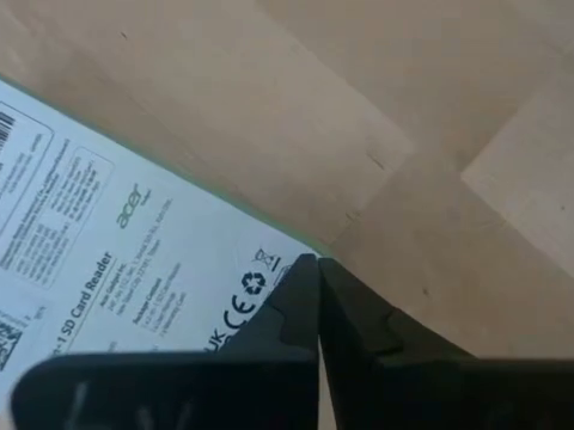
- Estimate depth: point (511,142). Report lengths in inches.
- around 4.6 inches
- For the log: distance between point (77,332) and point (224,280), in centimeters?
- around 4.3 centimeters
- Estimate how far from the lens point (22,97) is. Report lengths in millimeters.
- around 107 millimeters
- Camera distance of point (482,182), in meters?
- around 0.118 meters
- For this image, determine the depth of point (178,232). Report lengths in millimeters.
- around 107 millimeters
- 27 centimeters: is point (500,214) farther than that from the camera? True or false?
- false
